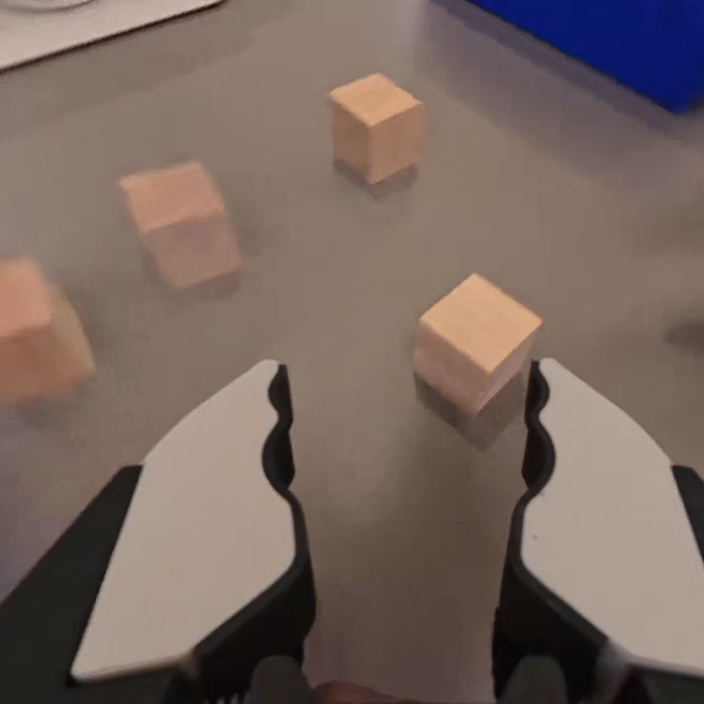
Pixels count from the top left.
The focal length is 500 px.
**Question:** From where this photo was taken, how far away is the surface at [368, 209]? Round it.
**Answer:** Depth: 31cm.

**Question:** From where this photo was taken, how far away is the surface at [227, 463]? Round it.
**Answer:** Depth: 9cm.

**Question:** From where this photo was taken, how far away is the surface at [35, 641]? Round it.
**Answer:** Depth: 6cm.

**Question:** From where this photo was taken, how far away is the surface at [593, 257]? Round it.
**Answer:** Depth: 28cm.

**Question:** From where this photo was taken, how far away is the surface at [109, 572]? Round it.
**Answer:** Depth: 7cm.

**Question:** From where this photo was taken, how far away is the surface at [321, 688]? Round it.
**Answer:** Depth: 16cm.

